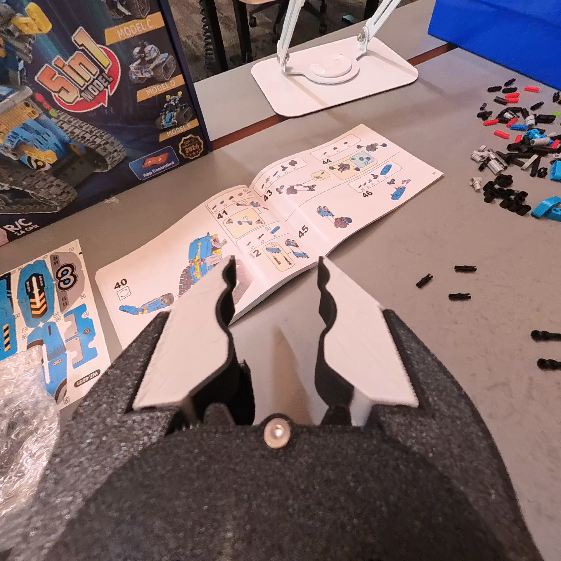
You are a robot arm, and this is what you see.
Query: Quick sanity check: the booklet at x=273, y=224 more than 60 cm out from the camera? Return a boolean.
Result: False
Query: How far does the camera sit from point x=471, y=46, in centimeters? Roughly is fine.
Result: Approx. 36 cm
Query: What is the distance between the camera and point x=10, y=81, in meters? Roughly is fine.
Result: Approx. 0.17 m
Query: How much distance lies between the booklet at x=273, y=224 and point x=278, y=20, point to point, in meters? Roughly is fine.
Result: Approx. 2.44 m
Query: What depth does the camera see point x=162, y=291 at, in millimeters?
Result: Approx. 222 mm
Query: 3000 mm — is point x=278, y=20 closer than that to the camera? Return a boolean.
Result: True
